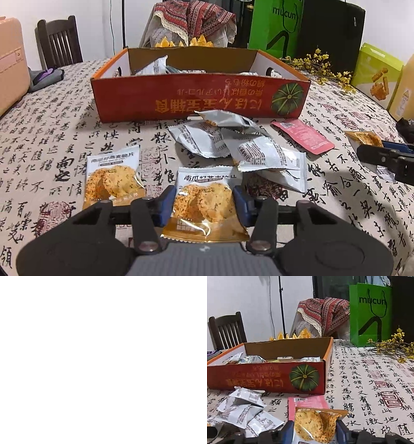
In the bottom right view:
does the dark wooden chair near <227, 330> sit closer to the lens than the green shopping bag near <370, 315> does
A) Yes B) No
B) No
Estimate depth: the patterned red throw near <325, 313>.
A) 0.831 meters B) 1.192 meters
B) 1.192 meters
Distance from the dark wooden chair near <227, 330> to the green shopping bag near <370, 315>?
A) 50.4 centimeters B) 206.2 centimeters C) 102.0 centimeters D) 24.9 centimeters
C) 102.0 centimeters
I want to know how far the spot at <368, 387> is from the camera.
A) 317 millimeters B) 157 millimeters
A) 317 millimeters
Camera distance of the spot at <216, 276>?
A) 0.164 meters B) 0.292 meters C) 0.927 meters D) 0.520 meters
C) 0.927 meters
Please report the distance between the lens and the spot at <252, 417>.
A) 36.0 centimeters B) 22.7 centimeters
B) 22.7 centimeters
